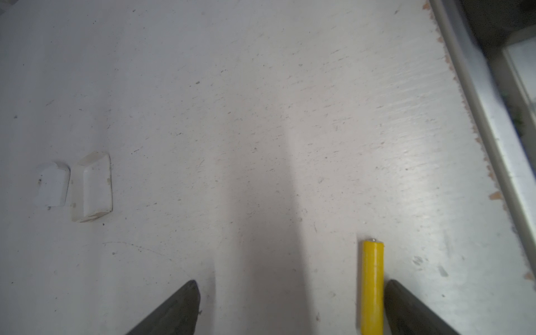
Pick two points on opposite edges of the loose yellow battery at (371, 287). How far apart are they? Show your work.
Actual span ~ 1.0 cm
Edge pixels: (361, 287), (383, 287)
Apparent span = 383 - 361 = 22 px
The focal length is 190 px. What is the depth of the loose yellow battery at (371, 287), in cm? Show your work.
Depth = focal length * actual span / apparent span = 190 * 1.0 / 22 = 8.6 cm
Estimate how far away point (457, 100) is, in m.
0.10
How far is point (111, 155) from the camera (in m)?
0.18
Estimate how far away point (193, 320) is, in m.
0.08
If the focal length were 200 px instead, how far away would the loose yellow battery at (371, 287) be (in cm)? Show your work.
Depth = focal length * actual span / apparent span = 200 * 1.0 / 22 = 9.1 cm
